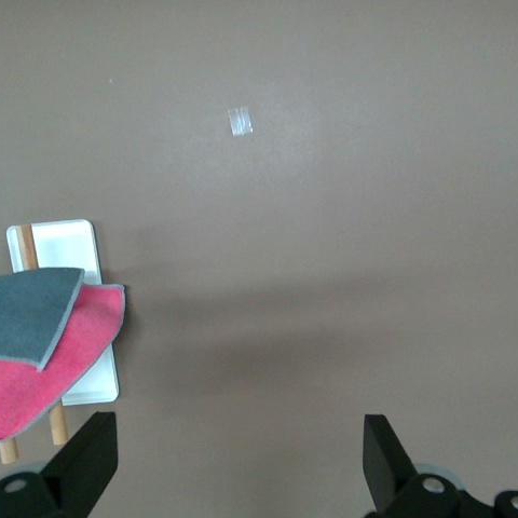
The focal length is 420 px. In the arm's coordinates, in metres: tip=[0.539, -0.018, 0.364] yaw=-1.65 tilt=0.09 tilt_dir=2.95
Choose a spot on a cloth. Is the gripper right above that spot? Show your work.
Cloth: at (4, 317)
Where the gripper would land: (263, 261)
Gap right in the picture: about -0.252 m
Gap up in the picture: about -0.028 m
Picture right, in the arm's axes = (cos(yaw), sin(yaw)) = (cos(-1.65), sin(-1.65)) = (-0.079, -0.997)
Picture up, in the arm's axes = (-sin(yaw), cos(yaw)) = (0.997, -0.079)
Move = gap right * picture right + gap up * picture up = -0.252 * (-0.079, -0.997) + (-0.028) * (0.997, -0.079) = (-0.008, 0.253) m
New position = tip + move = (0.539, -0.018) + (-0.008, 0.253) = (0.531, 0.235) m
Distance to move = sqrt((-0.008)^2 + 0.253^2) = 0.253 m
Lined up (within 0.02 m)? 0.253 >= 0.02, so no
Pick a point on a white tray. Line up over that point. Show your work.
White tray: at (65, 243)
Where the gripper would land: (263, 261)
Gap right in the picture: about -0.248 m
Gap up in the picture: about 0.028 m
Picture right, in the arm's axes = (cos(yaw), sin(yaw)) = (cos(-1.65), sin(-1.65)) = (-0.079, -0.997)
Picture up, in the arm's axes = (-sin(yaw), cos(yaw)) = (0.997, -0.079)
Move = gap right * picture right + gap up * picture up = -0.248 * (-0.079, -0.997) + 0.028 * (0.997, -0.079) = (0.048, 0.245) m
New position = tip + move = (0.539, -0.018) + (0.048, 0.245) = (0.587, 0.227) m
Distance to move = sqrt(0.048^2 + 0.245^2) = 0.250 m
Lined up before moving (within 0.02 m)? 0.250 >= 0.02, so no
